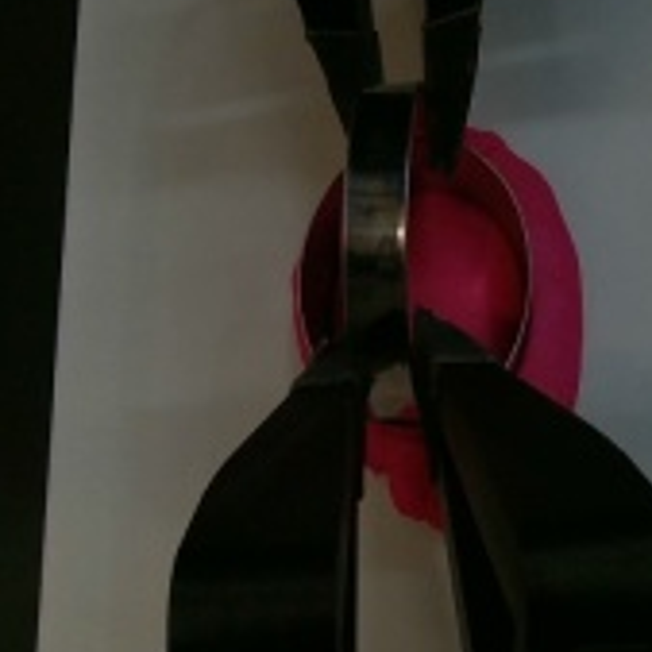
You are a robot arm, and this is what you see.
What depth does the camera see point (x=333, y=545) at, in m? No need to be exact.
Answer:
0.07
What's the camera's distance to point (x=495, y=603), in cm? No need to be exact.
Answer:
11
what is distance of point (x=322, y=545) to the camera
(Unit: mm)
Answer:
75
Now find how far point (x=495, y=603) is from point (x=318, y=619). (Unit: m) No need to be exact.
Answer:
0.05
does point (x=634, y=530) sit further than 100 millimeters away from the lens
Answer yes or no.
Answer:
No
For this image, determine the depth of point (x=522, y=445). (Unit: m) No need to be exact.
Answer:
0.09
